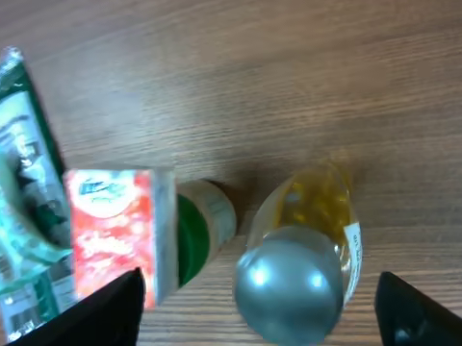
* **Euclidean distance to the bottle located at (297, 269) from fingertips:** 1.8 cm
